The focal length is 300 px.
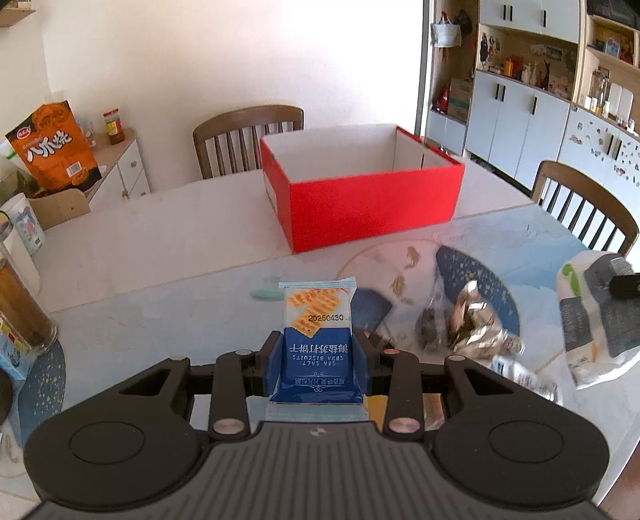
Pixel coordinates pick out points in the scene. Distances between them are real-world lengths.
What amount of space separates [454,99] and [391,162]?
2508 millimetres

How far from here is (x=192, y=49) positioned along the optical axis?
0.827 meters

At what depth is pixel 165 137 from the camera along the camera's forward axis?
1019 millimetres

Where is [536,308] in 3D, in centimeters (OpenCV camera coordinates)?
(29.8, 5.7, 32.4)

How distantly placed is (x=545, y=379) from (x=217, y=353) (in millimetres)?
368

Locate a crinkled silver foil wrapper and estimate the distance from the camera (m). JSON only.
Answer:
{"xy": [475, 315], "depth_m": 0.264}

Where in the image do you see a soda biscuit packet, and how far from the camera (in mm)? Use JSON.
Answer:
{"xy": [316, 320], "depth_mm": 159}

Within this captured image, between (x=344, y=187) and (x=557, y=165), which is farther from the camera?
(x=557, y=165)

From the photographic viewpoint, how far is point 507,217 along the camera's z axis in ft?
1.610

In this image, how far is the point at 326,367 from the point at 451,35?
10.917ft

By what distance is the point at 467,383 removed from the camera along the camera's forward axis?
0.245ft

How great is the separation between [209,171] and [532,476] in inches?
46.59

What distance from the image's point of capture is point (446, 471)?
0.043m

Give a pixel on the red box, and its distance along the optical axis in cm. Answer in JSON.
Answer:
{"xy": [360, 196], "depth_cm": 37.6}

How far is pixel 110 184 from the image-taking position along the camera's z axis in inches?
26.76

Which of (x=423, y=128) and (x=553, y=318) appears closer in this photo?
(x=553, y=318)

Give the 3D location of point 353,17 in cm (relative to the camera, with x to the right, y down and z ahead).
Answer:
(14.8, -102.6, 90.7)

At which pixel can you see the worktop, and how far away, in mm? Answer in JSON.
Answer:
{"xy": [159, 248], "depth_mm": 427}

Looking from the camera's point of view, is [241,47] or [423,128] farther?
[423,128]

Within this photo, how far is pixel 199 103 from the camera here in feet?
3.227

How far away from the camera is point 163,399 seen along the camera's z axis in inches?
2.57
